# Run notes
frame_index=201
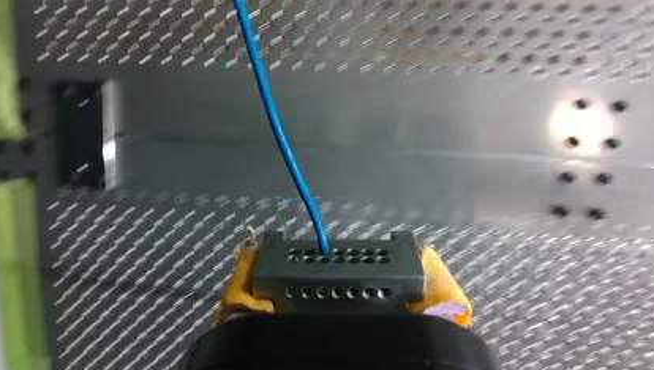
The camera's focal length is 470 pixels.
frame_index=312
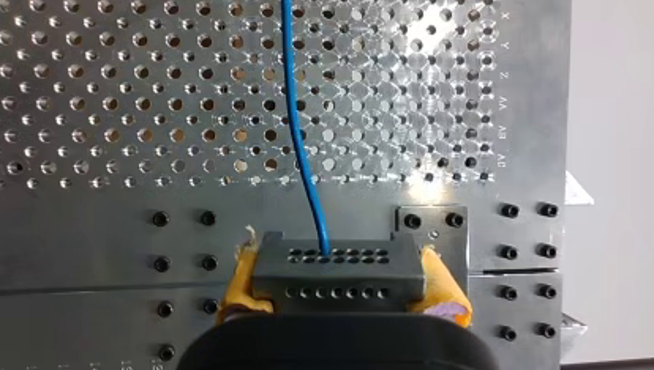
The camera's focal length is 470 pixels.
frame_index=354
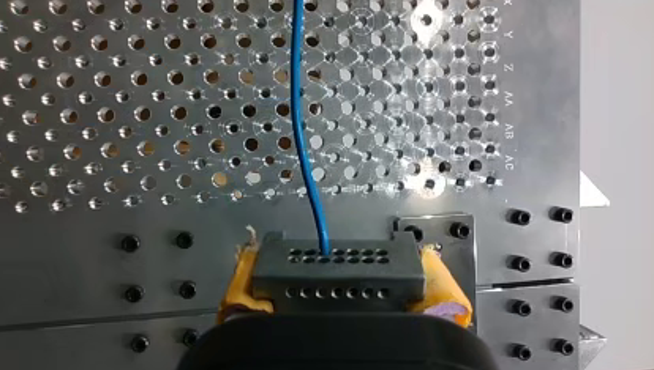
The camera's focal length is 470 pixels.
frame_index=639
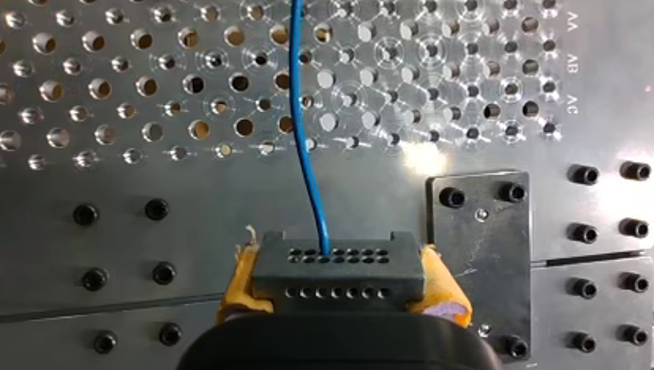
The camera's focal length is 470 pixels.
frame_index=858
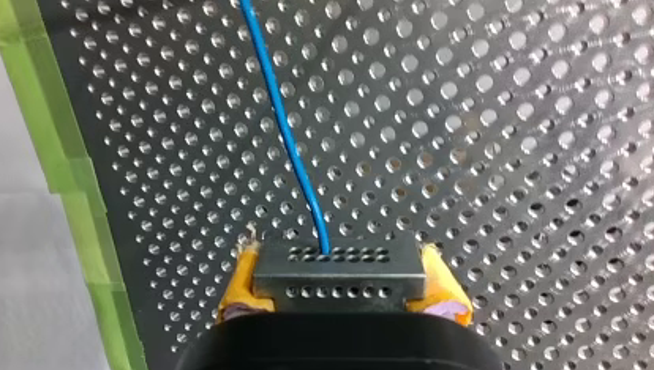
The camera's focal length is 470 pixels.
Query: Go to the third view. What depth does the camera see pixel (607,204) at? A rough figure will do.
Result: Approximately 333 mm.
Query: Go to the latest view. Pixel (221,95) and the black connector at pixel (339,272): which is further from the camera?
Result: Pixel (221,95) lies farther out.
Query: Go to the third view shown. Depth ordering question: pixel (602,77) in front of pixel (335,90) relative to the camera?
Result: No
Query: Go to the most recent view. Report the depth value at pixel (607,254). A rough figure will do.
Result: Close to 281 mm.
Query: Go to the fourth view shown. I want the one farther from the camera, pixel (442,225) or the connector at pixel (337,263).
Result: I'd go with pixel (442,225).
